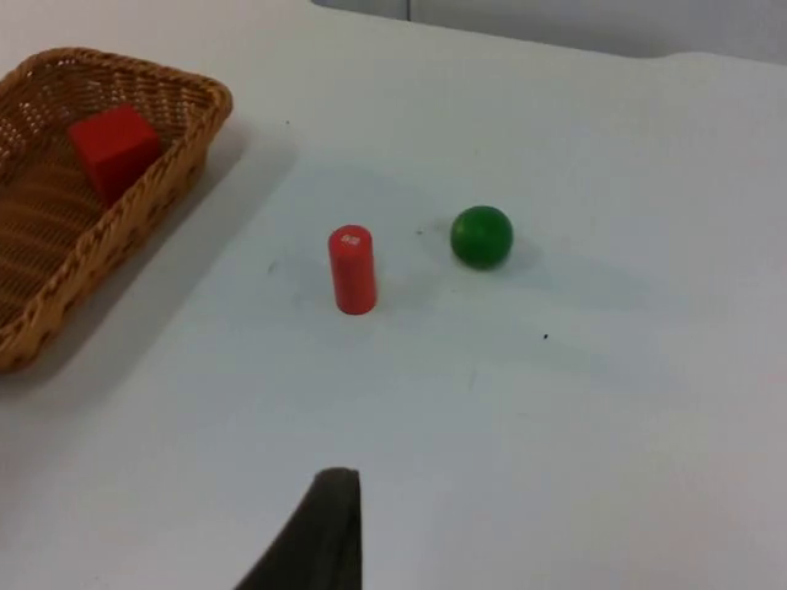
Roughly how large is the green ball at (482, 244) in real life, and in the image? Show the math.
Physical size ≈ 4.4 cm
Endpoints: (482, 205), (482, 268)
Apparent size = 268 − 205 = 63 px
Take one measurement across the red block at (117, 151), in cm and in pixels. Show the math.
Physical size ≈ 5.7 cm
Endpoints: (84, 169), (155, 133)
Apparent size = √((155 − 84)² + (169 − 133)²) = 80 px
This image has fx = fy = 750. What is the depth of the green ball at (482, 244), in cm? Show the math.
Depth = focal length × physical size ÷ apparent size = 750 × 4.4 ÷ 63 = 52.4 cm
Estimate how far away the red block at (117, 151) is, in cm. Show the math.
Depth = focal length × physical size ÷ apparent size = 750 × 5.7 ÷ 80 = 53.4 cm
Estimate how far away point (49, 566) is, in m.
0.41
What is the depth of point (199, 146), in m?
0.58
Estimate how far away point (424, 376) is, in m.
0.48
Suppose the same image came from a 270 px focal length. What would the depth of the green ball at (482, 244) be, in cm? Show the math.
Depth = focal length × physical size ÷ apparent size = 270 × 4.4 ÷ 63 = 18.9 cm
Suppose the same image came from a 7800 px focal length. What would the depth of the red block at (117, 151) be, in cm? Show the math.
Depth = focal length × physical size ÷ apparent size = 7800 × 5.7 ÷ 80 = 555.8 cm
